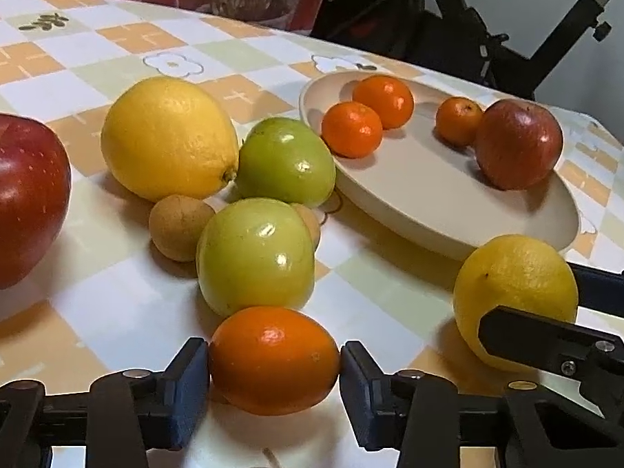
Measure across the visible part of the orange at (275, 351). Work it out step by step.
True span ≈ 3.1 cm
Edges: (275, 307), (275, 415)
Span in the image = 415 - 307 = 108 px
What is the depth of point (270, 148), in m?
0.230
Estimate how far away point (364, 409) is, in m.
0.108
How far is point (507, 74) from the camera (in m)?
1.157
